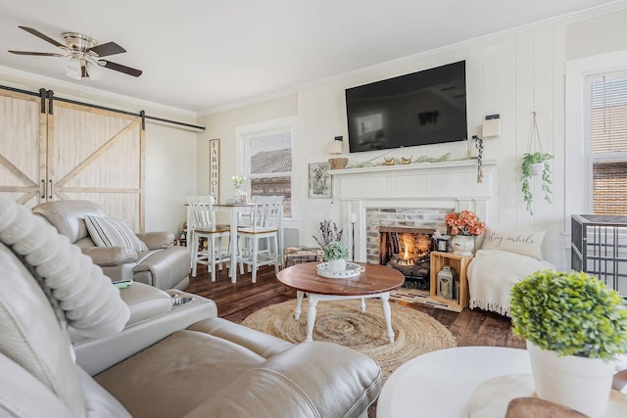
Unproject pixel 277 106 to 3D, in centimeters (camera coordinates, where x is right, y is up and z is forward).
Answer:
(-54, 155, 486)

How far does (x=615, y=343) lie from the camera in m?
0.59

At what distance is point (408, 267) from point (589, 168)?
1880mm

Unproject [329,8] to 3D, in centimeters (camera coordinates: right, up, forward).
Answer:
(14, 168, 271)

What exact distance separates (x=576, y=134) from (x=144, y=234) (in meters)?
4.27

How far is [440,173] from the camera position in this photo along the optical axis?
3.40 metres

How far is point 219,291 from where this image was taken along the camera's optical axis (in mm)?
3451

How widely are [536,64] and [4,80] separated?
589 centimetres

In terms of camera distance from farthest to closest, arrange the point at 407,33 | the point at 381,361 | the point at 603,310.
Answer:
the point at 407,33, the point at 381,361, the point at 603,310

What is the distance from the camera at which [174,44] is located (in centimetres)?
334

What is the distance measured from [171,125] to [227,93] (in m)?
1.29

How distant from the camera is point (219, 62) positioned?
12.4ft

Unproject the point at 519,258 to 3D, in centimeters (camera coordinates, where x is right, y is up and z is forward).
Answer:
(168, -41, 263)

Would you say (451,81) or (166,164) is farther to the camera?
(166,164)

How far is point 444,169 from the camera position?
3.38m

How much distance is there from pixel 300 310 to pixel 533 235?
84.3 inches

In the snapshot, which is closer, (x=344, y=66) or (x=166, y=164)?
(x=344, y=66)

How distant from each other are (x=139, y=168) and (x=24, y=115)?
1488 mm

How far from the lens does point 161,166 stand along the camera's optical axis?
5.43m

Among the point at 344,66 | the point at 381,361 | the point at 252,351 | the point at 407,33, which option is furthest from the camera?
the point at 344,66

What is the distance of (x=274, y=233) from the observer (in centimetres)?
422

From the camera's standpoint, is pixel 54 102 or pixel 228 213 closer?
pixel 54 102

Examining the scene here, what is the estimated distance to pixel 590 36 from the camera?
2809 millimetres
